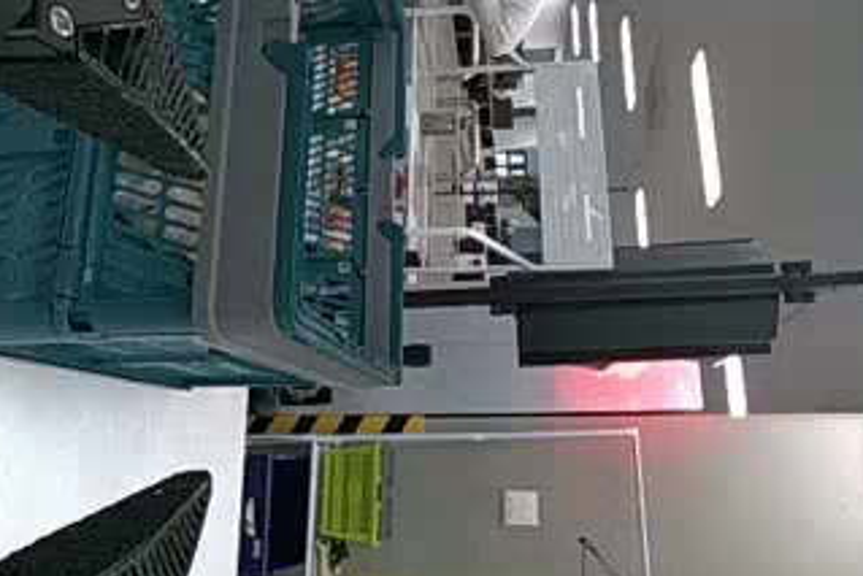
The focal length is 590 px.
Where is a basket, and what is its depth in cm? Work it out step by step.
Location: (353, 463)
Edges: (353, 447), (353, 539)
Size in the image = 539 − 447 = 92 px
Physical size ≈ 30.4 cm
Distance = focal length × physical size / size in the image = 590 × 30.4 / 92 = 195.0 cm
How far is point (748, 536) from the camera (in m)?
2.08
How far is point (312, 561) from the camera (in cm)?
191.4
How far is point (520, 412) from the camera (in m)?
2.33
